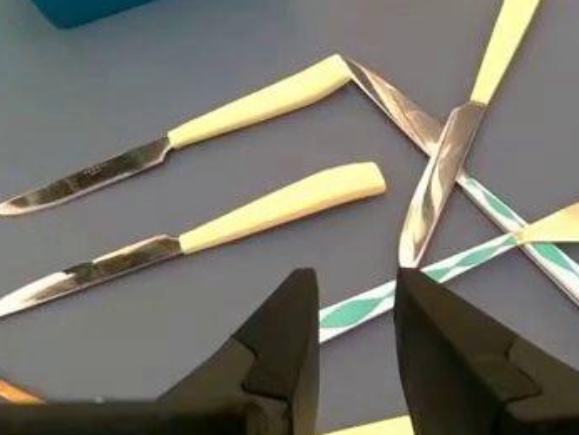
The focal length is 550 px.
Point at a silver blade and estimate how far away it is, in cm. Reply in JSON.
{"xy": [144, 156], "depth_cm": 31.3}
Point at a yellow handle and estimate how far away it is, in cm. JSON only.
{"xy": [353, 181], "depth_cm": 27.9}
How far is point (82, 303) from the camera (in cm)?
27.7
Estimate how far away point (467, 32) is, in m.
0.33
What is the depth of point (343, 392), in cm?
24.0
